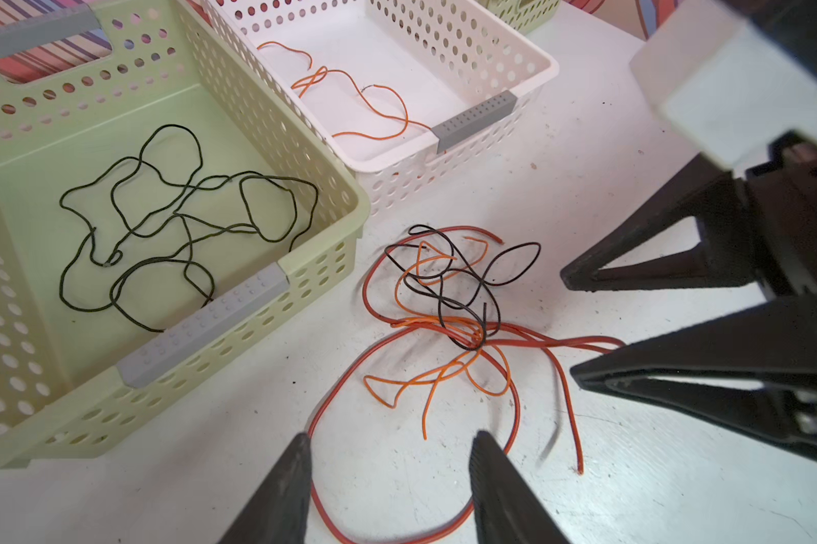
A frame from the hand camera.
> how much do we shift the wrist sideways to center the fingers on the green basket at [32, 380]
Left: 201 millimeters
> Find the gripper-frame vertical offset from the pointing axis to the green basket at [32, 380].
Down: 57 millimeters
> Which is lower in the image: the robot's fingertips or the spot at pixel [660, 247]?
The robot's fingertips
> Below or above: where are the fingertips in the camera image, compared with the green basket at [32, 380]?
Below
